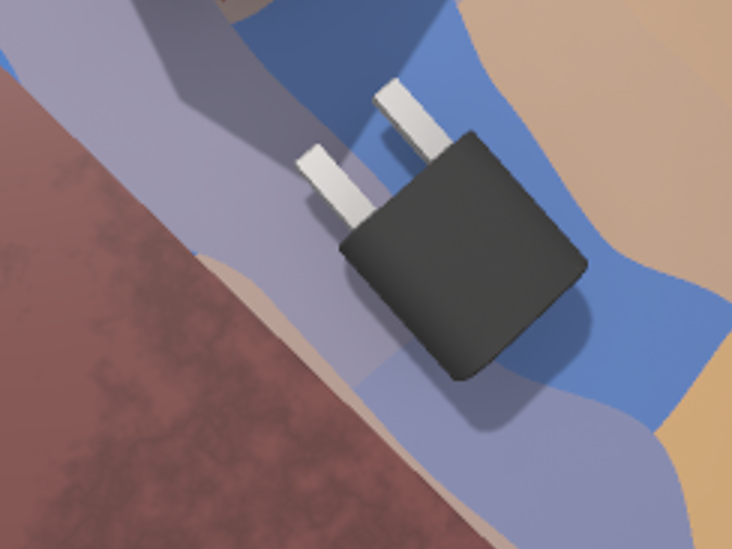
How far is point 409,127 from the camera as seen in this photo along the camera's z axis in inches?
8.19

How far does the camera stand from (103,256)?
207 millimetres

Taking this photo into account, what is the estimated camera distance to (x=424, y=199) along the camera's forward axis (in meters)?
0.199

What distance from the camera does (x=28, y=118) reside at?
0.207 metres
